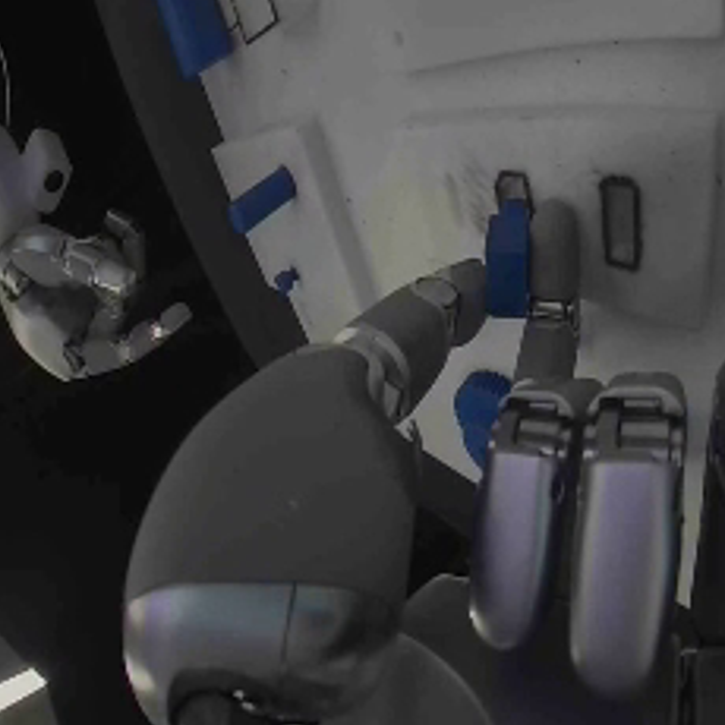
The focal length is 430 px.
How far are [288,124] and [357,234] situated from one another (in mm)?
61

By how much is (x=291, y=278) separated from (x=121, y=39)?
1.407 feet

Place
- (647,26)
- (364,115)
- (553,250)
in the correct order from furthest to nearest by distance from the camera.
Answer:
(364,115), (553,250), (647,26)

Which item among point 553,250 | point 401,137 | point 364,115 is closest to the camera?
point 553,250

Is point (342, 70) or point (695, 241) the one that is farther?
point (342, 70)

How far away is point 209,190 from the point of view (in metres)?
0.45

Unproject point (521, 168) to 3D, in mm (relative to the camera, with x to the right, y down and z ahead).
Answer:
(47, -47, 118)

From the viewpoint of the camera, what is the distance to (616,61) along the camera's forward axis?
85mm

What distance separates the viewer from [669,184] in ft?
0.27

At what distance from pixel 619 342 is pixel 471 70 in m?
0.09

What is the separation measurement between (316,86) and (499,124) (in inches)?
4.37

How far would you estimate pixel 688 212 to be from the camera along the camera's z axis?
8.2 cm

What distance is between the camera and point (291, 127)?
0.21m

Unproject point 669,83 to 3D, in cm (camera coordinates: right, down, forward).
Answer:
(7.2, -5.5, 7.7)

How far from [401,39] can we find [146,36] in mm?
396

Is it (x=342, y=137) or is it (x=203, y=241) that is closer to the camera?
(x=342, y=137)

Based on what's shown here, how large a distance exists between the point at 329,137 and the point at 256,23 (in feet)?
0.19

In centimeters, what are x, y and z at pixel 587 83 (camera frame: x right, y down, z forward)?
(5.8, -6.1, 9.5)

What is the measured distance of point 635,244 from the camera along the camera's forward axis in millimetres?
100

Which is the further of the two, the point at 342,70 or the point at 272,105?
the point at 272,105

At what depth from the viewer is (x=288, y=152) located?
0.22 metres

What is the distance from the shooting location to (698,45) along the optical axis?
6.6 centimetres

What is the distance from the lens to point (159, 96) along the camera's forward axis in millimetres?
435
